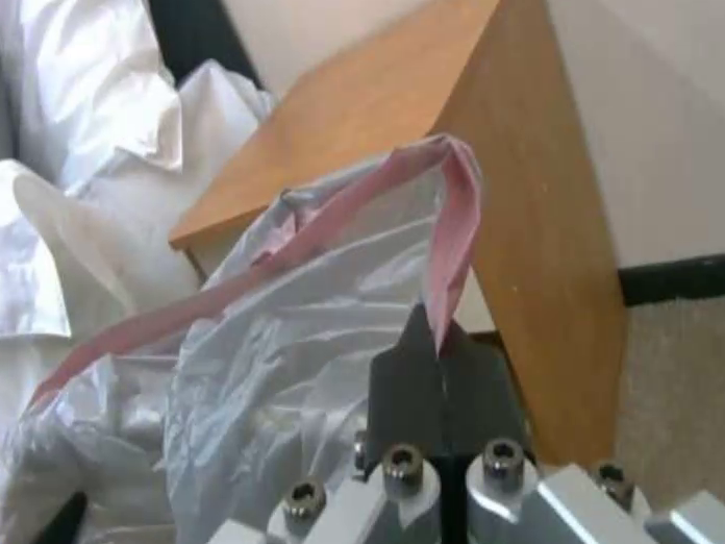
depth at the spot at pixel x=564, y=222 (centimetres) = 58.3
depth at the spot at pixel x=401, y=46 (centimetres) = 59.8
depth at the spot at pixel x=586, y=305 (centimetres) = 62.3
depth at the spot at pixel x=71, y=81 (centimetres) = 71.9
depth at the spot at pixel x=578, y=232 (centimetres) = 61.9
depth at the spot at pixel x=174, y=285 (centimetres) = 68.0
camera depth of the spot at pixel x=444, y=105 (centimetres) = 40.3
